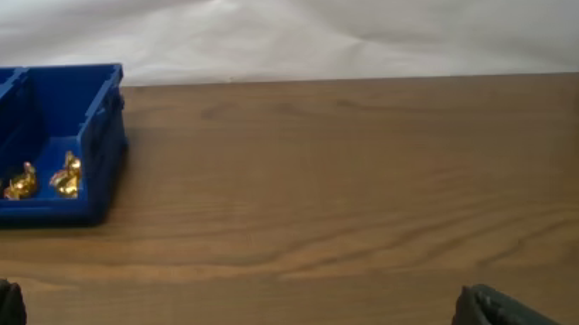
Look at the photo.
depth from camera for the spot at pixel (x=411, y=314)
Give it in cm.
30.8 cm.

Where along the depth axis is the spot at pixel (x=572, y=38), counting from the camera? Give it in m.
0.649 m.

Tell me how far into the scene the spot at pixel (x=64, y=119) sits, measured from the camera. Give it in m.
0.461 m.

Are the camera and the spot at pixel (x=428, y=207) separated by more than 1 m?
No.

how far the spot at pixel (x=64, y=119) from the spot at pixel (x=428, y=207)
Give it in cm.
36.4 cm.

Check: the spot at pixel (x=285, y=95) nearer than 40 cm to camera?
No.

